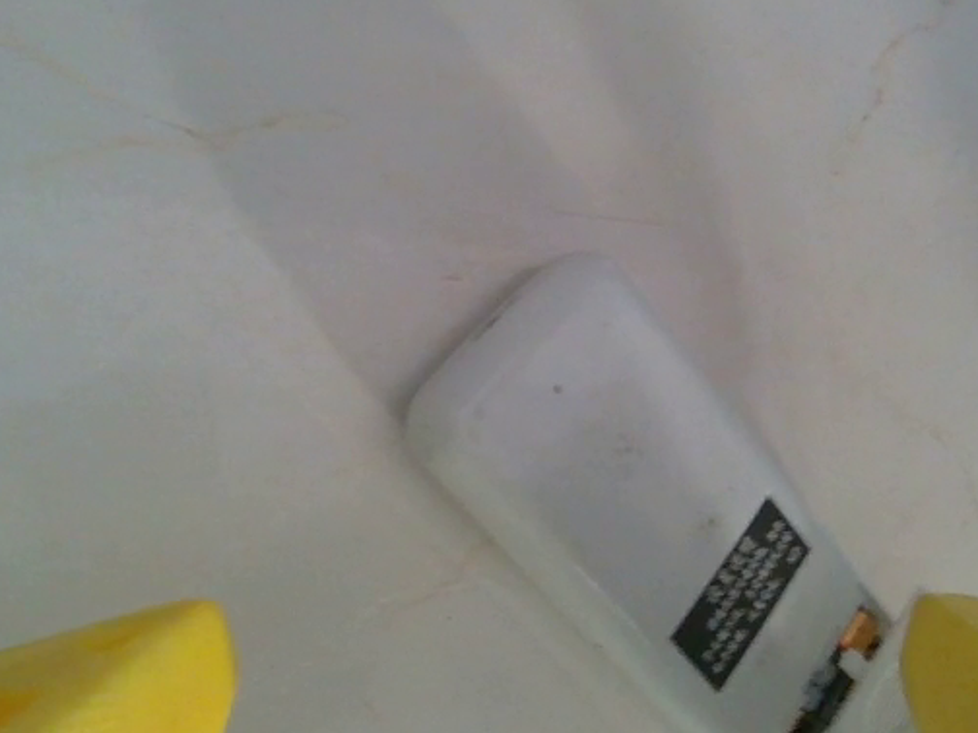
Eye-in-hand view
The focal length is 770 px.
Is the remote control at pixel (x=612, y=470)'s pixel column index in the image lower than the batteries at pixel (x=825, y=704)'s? yes
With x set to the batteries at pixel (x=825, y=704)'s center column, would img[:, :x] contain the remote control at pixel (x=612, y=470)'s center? yes
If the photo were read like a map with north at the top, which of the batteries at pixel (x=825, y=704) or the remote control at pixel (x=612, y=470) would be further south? the batteries
